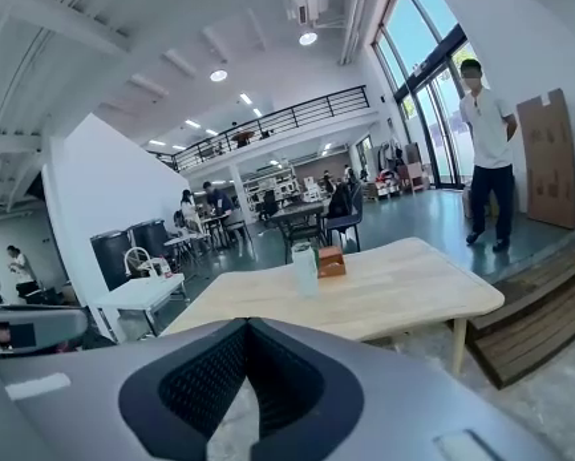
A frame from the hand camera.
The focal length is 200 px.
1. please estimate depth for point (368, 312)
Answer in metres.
~0.68 m
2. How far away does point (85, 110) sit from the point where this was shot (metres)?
~1.26 m
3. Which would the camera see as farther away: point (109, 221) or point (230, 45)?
Point (230, 45)
